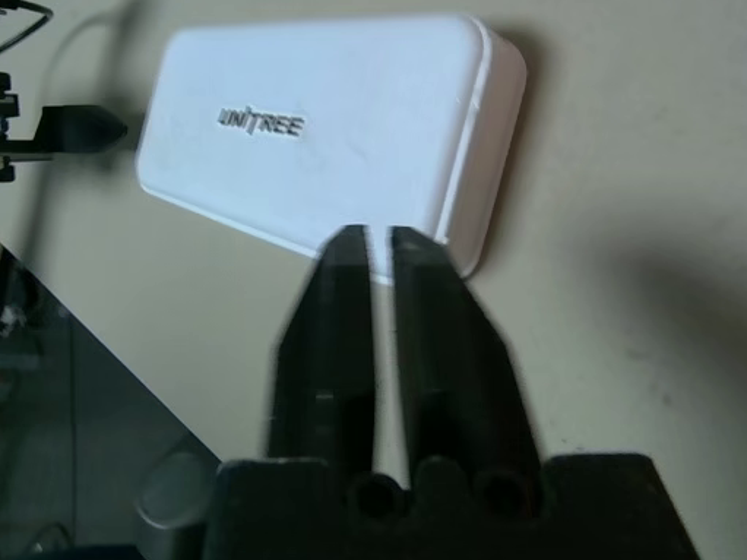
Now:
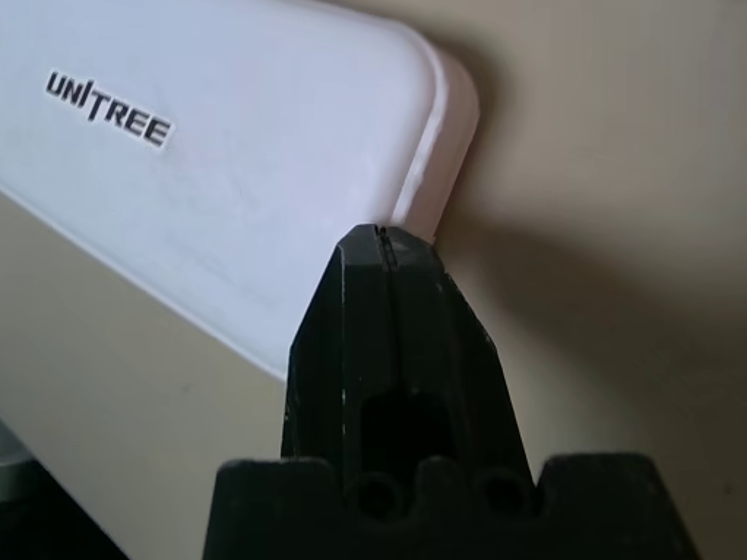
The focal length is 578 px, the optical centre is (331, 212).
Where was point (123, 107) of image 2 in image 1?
[271, 117]
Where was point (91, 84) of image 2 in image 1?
[248, 108]
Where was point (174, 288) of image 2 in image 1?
[311, 235]
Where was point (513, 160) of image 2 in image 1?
[561, 101]
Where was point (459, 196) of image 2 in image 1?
[524, 139]
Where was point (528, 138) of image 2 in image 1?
[569, 82]
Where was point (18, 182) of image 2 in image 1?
[199, 192]
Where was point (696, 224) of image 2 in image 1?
[707, 107]
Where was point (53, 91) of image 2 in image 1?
[222, 122]
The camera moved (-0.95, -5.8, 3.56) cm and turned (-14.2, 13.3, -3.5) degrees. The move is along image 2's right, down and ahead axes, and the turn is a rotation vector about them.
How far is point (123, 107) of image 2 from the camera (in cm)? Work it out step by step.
Same point in image 1: (271, 117)
Lens distortion: small
Corrected for the turn = (271, 117) rotated by (14.2, -13.3, 3.5) degrees = (130, -59)
Parallax in y = -59 − 107 = -166 px
Pixels from centre = -59 − 212 = -271 px
Depth = (focal length × move down − pixels from centre × move ahead) / parallax = (578 × (-5.8) − (-271) × 3.56) / (-166) = (-3352.4 − (-964.76)) / (-166) = -2387.64 / (-166) = 14.4 cm
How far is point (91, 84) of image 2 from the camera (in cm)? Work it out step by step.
Same point in image 1: (248, 108)
Lens distortion: small
Corrected for the turn = (248, 108) rotated by (14.2, -13.3, 3.5) degrees = (102, -74)
Parallax in y = -74 − 84 = -158 px
Pixels from centre = -74 − 212 = -286 px
Depth = (focal length × move down − pixels from centre × move ahead) / parallax = (578 × (-5.8) − (-286) × 3.56) / (-158) = (-3352.4 − (-1018.16)) / (-158) = -2334.24 / (-158) = 14.8 cm
